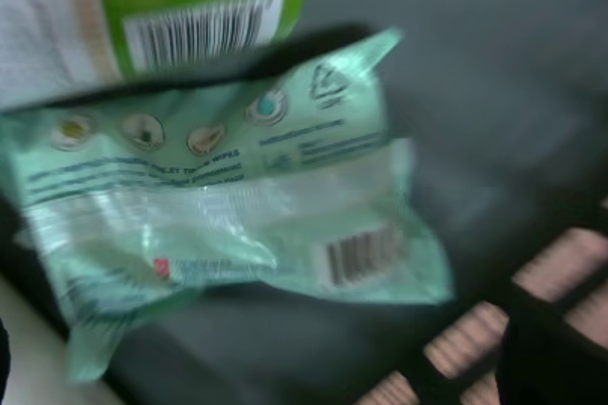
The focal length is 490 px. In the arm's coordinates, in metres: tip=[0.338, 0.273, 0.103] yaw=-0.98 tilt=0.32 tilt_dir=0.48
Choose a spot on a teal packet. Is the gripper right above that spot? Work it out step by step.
Teal packet: pixel (188, 190)
Spot straight below the gripper: (237, 264)
Offset right in the picture ≈ -0.014 m
Offset up in the picture ≈ 0.022 m
Picture right, in the arm's axes = (cos(yaw), sin(yaw)) = (cos(-0.98), sin(-0.98)) = (0.557, -0.830)
Picture up, in the arm's axes = (-sin(yaw), cos(yaw)) = (0.830, 0.557)
Move = offset right · picture right + offset up · picture up = -0.014 · (0.557, -0.830) + 0.022 · (0.830, 0.557) = (0.010, 0.024) m
Target = tip + move = (0.338, 0.273) + (0.010, 0.024) = (0.348, 0.297) m
Length of the move = √(0.010² + 0.024²) = 0.026 m
Lined up (within 0.02 m)? 0.026 ≥ 0.02, so no
